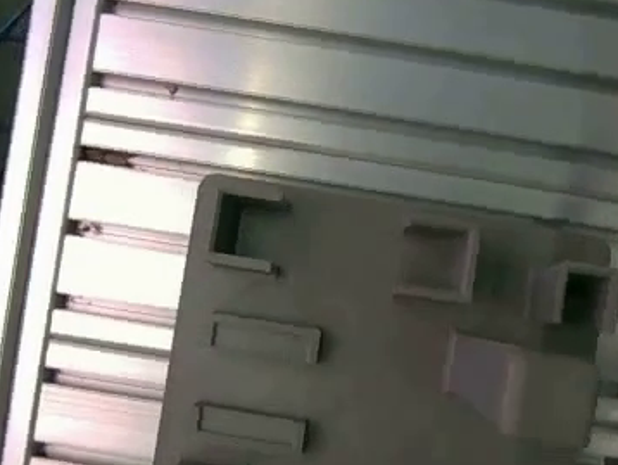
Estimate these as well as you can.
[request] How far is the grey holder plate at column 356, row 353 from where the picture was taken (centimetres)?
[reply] Estimated at 34.9 cm.
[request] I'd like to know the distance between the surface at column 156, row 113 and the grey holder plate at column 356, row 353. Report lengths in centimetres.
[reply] Looks like 16.5 cm.
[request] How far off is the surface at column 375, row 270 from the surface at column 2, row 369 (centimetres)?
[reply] Straight line: 20.5 cm.
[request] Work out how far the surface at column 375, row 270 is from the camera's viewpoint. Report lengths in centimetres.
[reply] The depth is 35.3 cm.
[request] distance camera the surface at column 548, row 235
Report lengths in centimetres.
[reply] Around 35.5 cm.
